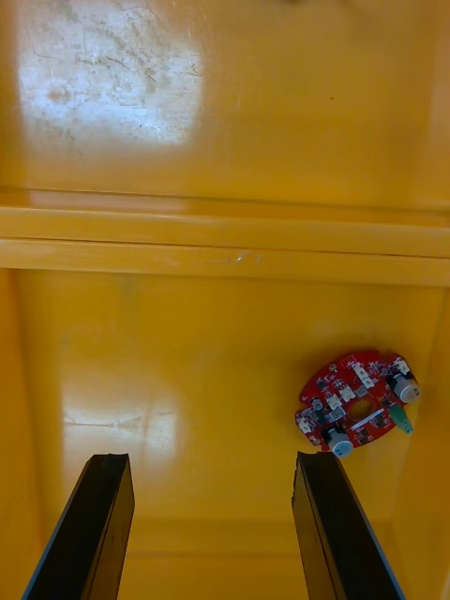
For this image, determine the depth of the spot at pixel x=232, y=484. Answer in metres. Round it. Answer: 0.30 m
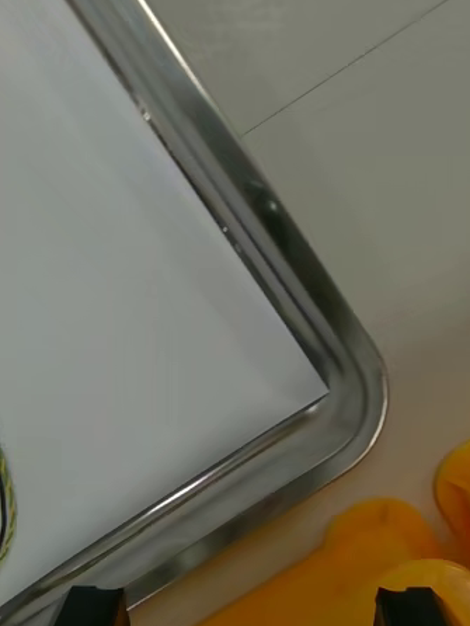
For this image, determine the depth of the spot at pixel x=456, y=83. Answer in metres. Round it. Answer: 0.24 m
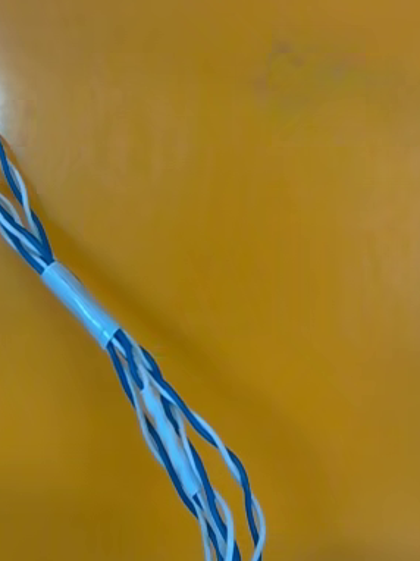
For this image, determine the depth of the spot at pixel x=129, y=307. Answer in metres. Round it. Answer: 0.13 m
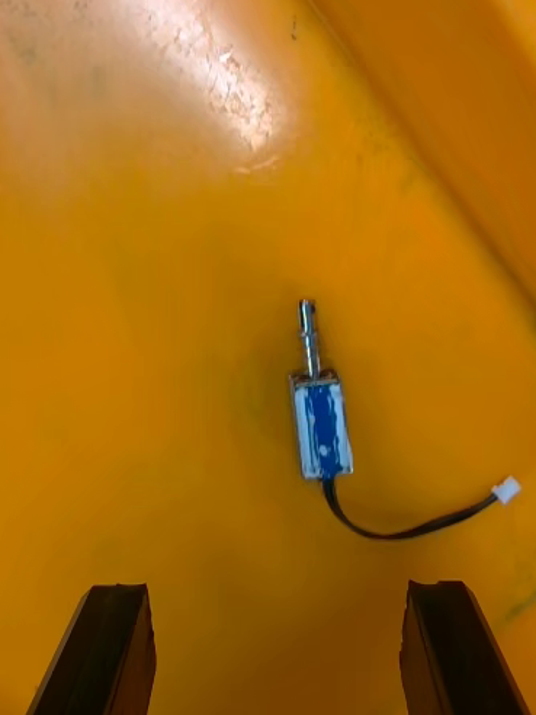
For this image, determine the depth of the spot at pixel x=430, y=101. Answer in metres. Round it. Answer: 0.14 m
